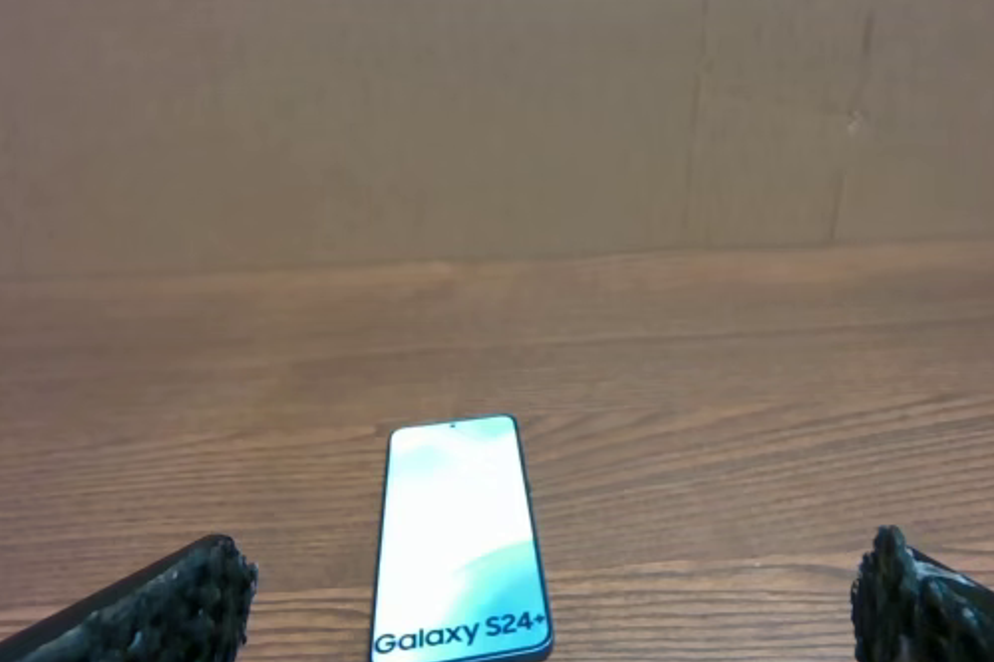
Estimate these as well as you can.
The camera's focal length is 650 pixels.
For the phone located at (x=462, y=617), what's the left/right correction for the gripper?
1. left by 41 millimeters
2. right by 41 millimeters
1
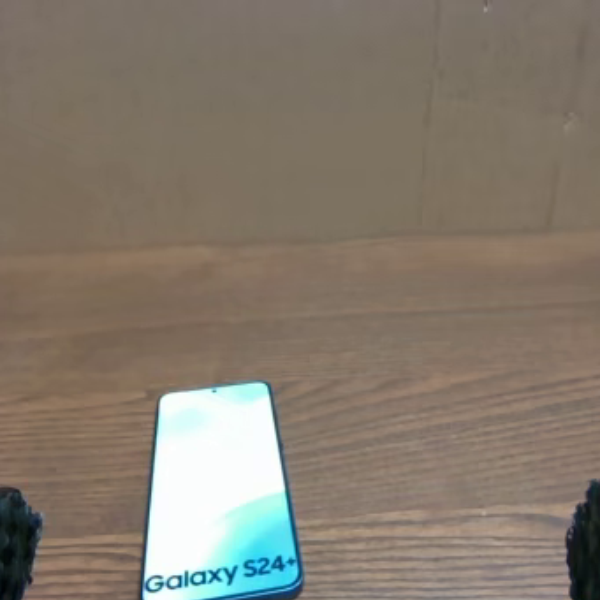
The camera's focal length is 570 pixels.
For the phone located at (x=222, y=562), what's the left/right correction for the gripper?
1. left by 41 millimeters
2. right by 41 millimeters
1
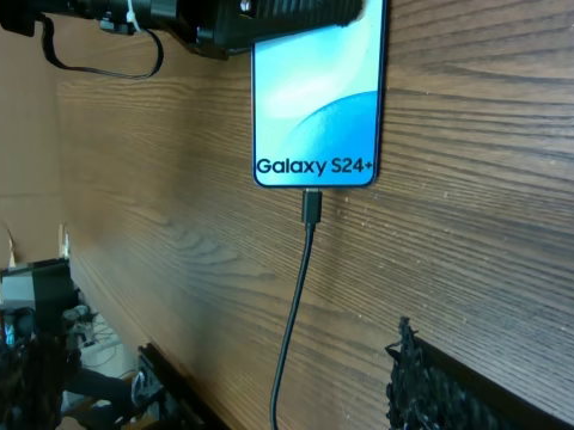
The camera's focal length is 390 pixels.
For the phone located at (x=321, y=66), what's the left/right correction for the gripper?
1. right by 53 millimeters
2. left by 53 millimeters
1
